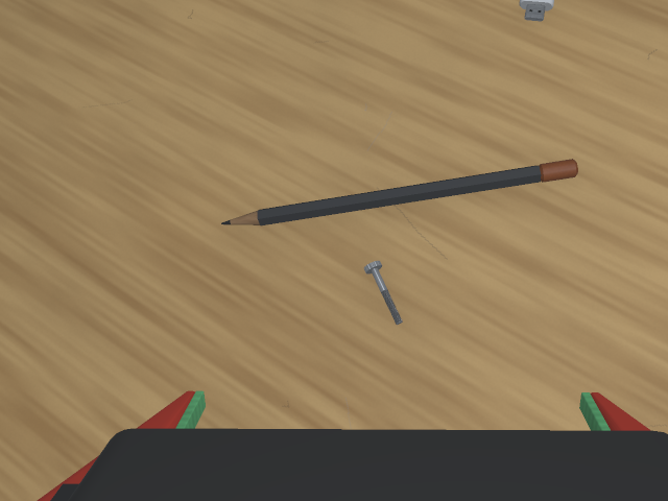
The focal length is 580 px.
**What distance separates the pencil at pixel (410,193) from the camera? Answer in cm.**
23.4 centimeters

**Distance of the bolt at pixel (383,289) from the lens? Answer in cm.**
22.6 centimeters

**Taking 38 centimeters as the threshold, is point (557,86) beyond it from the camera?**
no

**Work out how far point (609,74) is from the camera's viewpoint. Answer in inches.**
9.4 inches

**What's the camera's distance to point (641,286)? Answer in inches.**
8.3 inches

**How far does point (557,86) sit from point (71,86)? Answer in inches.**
9.0 inches

